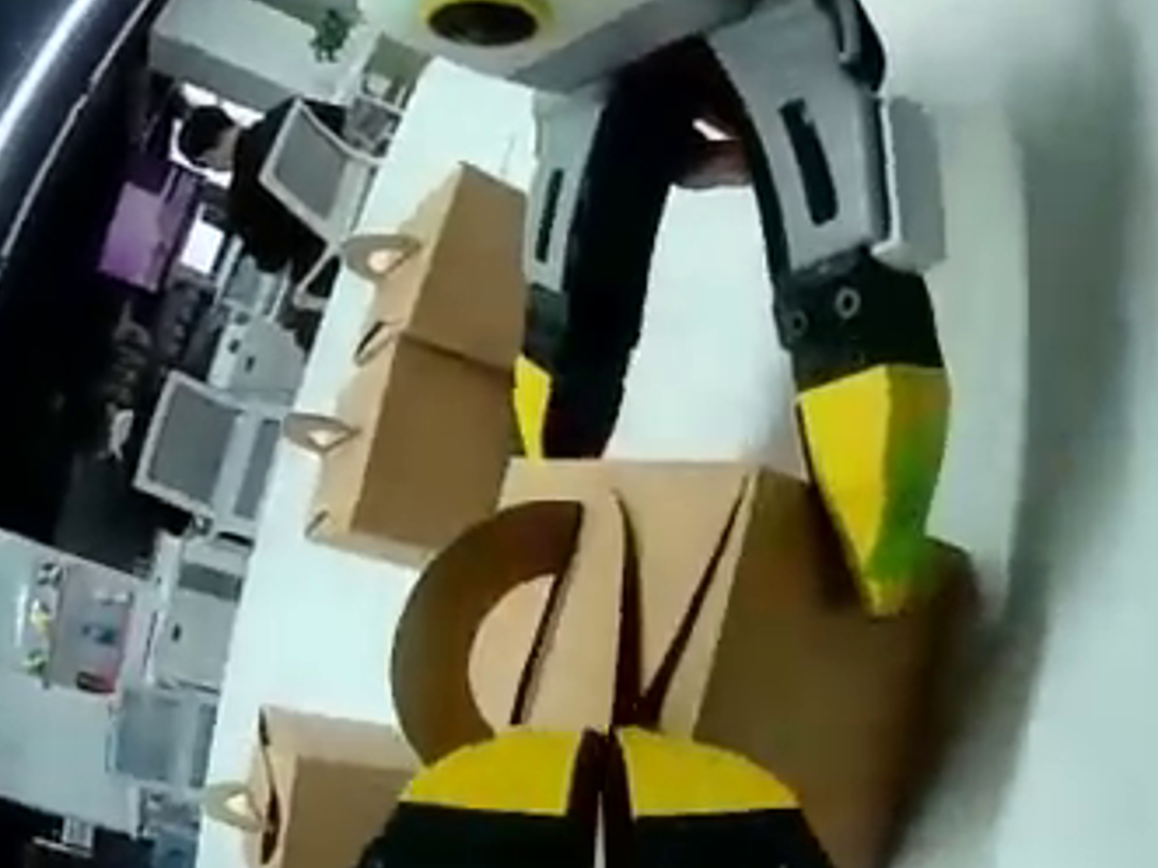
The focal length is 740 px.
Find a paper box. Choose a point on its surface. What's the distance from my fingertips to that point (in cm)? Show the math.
Where the fingertips would meet: at (564, 673), depth ≈ 12.4 cm
Paper box: at (411, 446), depth ≈ 34.3 cm
Ahead = object depth - fingertip depth = 34.3 - 12.4 = 21.9 cm
Right of the fingertips ≈ -7.7 cm
Down from the fingertips ≈ -2.3 cm
Distance = sqrt(ahead^2 + right^2 + down^2) = sqrt(21.9^2 + (-7.7)^2 + (-2.3)^2) = 23.3 cm
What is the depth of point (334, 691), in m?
0.518
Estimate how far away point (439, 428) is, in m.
0.353
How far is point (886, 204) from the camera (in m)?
0.125
